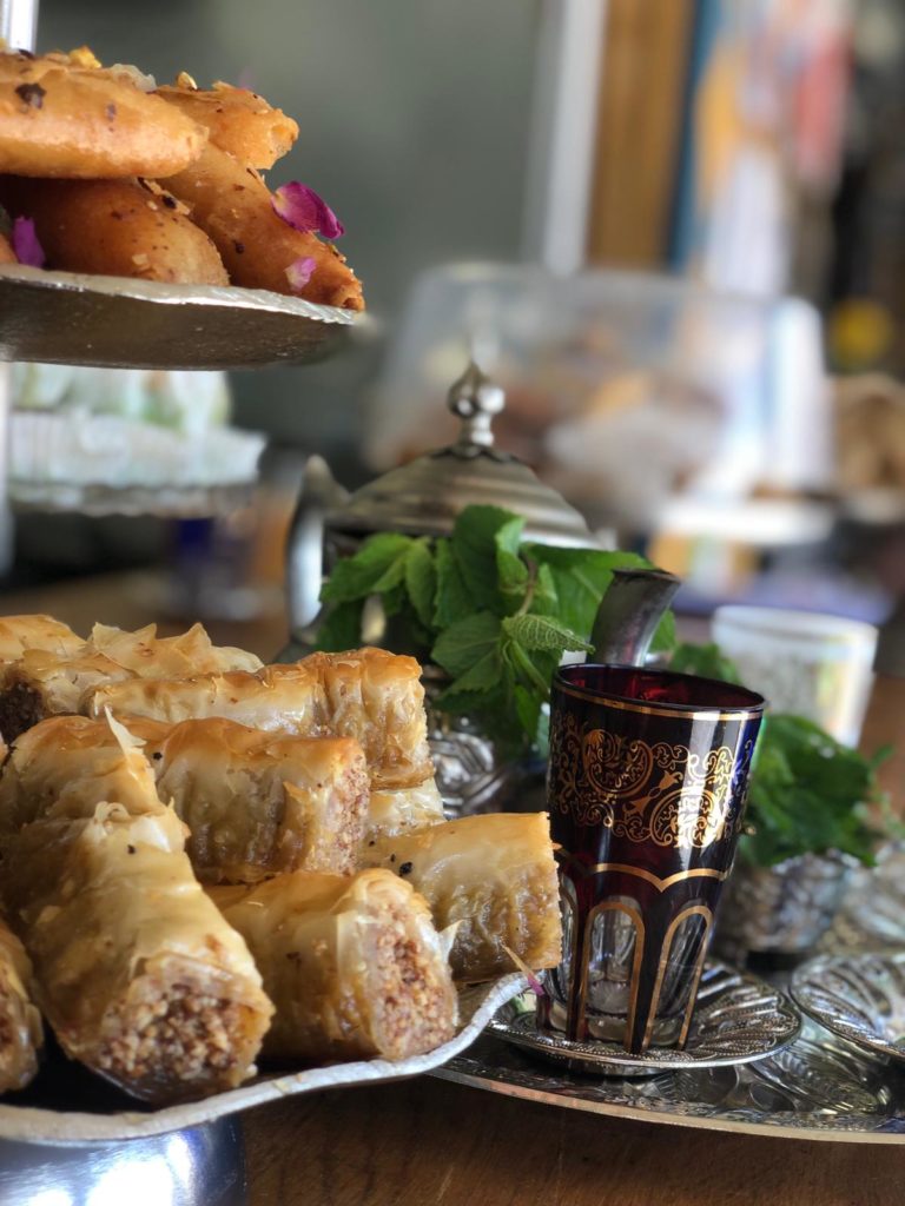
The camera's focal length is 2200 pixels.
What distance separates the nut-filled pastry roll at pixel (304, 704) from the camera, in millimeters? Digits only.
484
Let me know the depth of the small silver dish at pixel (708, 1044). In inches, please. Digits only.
21.1
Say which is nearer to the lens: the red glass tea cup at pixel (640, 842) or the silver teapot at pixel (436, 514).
red glass tea cup
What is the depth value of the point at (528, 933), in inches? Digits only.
18.4
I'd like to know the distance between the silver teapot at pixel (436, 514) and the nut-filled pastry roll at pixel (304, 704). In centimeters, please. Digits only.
16.8
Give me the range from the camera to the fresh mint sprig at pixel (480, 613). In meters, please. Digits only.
0.603
